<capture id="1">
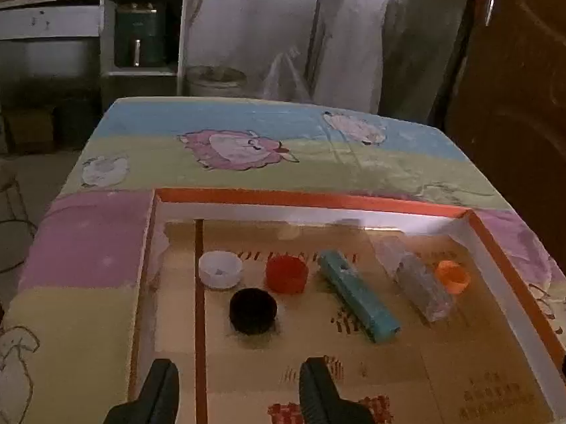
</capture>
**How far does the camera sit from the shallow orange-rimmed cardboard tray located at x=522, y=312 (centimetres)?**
Depth: 27.7 centimetres.

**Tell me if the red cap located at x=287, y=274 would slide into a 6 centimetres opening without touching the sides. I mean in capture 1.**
yes

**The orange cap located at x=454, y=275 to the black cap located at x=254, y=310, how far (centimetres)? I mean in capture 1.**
The distance is about 18.0 centimetres.

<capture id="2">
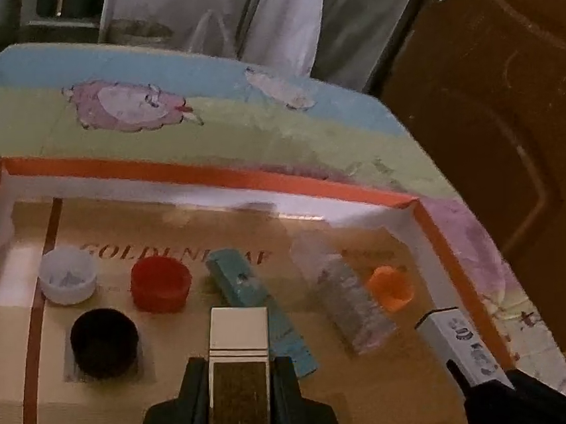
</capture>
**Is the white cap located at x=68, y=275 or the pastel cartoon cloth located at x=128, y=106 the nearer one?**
I'd say the white cap.

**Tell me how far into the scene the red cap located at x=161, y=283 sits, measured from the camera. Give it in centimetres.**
Its depth is about 19.7 centimetres.

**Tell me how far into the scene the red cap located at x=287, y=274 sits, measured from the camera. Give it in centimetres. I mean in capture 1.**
Maybe 28.3 centimetres.

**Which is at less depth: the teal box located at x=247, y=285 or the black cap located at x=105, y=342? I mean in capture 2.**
The black cap.

